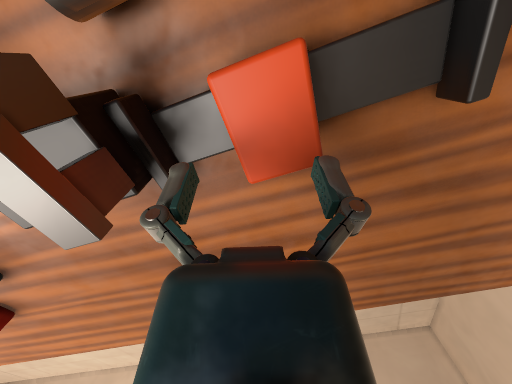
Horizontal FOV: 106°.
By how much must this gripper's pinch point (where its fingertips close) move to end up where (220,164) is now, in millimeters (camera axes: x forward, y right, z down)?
(97, -38, -16)

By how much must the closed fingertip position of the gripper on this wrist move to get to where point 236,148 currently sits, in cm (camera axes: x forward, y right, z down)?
(1.8, -1.3, -1.6)

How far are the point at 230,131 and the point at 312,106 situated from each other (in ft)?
0.180

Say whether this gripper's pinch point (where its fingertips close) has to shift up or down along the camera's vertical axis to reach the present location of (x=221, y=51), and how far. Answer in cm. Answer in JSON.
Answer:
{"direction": "up", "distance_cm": 10.0}

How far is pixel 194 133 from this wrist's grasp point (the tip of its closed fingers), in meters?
0.098

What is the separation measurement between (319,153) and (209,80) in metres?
0.086

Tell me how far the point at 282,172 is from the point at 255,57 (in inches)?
2.94

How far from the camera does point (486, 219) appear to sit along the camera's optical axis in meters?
0.265

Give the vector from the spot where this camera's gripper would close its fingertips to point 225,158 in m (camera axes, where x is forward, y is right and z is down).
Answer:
(0.093, -0.032, -0.022)

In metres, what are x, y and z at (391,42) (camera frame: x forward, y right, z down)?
(0.149, 0.104, -0.114)

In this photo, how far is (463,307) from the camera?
5.509 feet

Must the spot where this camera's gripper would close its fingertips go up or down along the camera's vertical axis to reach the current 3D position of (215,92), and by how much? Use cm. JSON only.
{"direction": "up", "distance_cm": 4.5}

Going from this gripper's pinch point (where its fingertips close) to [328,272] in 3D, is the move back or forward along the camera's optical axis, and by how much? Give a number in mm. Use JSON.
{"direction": "back", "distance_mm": 63}

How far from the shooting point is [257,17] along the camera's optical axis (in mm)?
148

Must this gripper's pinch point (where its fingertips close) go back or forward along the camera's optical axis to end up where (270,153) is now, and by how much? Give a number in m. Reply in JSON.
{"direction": "forward", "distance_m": 0.020}

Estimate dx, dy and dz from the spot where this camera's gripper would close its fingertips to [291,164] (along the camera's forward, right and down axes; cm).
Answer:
(2.5, 2.7, -0.6)

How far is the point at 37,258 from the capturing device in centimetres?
30.4

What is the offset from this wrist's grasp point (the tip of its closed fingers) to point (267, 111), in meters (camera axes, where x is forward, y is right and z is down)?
(0.004, 0.009, -0.036)

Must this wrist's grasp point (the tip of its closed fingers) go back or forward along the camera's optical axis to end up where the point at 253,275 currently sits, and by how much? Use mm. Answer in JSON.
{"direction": "back", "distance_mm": 62}

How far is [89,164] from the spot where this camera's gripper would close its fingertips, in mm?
107
